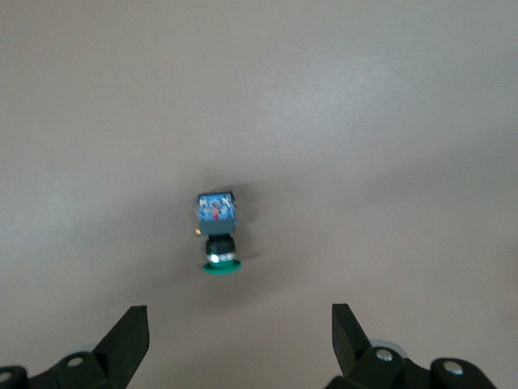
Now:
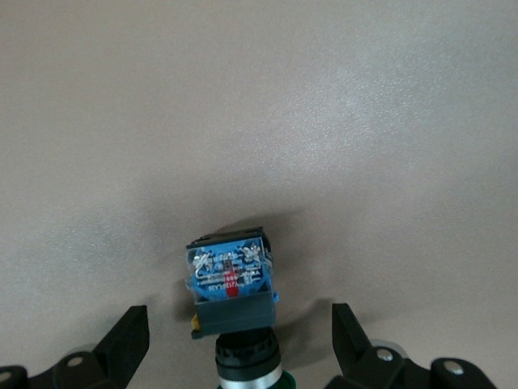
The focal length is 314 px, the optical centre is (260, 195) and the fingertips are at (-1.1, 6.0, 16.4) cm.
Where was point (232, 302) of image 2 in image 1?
[215, 221]
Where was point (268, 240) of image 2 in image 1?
[233, 195]
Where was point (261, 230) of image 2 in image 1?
[231, 191]
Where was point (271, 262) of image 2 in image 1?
[234, 206]
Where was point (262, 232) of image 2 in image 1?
[231, 192]
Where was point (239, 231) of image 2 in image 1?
[221, 191]
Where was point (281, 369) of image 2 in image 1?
[234, 255]
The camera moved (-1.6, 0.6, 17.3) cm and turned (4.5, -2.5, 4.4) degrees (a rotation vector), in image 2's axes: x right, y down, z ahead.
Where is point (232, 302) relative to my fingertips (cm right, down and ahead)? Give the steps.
Same point in image 1: (215, 221)
Lens distortion: small
Corrected for the turn = (215, 221) rotated by (-4.5, 2.5, -4.4) degrees = (232, 249)
Parallax in y = 249 - 302 = -53 px
Pixels from centre = 249 - 195 = 54 px
Depth = (focal length * move down - pixels from centre * move ahead) / parallax = (314 * 0.6 - 54 * 17.3) / (-53) = (188.4 - 934.2) / (-53) = -745.8 / (-53) = 14.1 cm
Right of the camera = (x - centre x) * depth / focal length = (232 - 260) * 14.1 / 314 = -1.3 cm
Down from the camera = (y - centre y) * depth / focal length = (302 - 195) * 14.1 / 314 = 4.8 cm
From the fingertips = (right, down, depth) - fingertips = (-1.3, 4.8, 14.1) - (-1.1, 6.0, 16.4) = (-0.2, -1.2, -2.3) cm
Would closing now pinch that exact spot? maybe
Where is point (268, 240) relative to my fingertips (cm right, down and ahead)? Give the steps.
Same point in image 1: (233, 195)
Lens distortion: small
Corrected for the turn = (233, 195) rotated by (-4.5, 2.5, -4.4) degrees = (248, 221)
Parallax in x = 248 - 268 = -20 px
Pixels from centre = 248 - 260 = -12 px
Depth = (focal length * move right - pixels from centre * move ahead) / parallax = (314 * (-1.6) - (-12) * 17.3) / (-20) = (-502.4 - (-207.6)) / (-20) = -294.8 / (-20) = 14.7 cm
Right of the camera = (x - centre x) * depth / focal length = (268 - 260) * 14.7 / 314 = 0.4 cm
Down from the camera = (y - centre y) * depth / focal length = (240 - 195) * 14.7 / 314 = 2.1 cm
From the fingertips = (right, down, depth) - fingertips = (0.4, 2.1, 14.7) - (-1.1, 6.0, 16.4) = (1.5, -3.9, -1.7) cm
Would closing now pinch that exact spot? no
